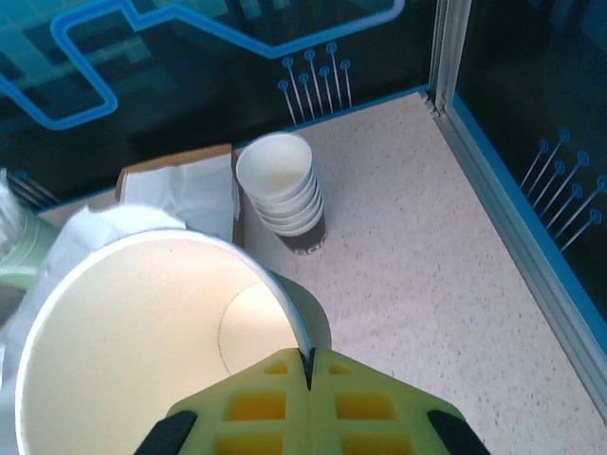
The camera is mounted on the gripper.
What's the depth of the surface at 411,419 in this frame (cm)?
6.0 centimetres
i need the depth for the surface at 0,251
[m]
0.480 metres
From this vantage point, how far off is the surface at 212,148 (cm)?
63.7 centimetres
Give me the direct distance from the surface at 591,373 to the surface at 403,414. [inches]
19.7 inches
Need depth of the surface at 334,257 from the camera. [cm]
55.8 centimetres
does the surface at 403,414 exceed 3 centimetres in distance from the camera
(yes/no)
Yes
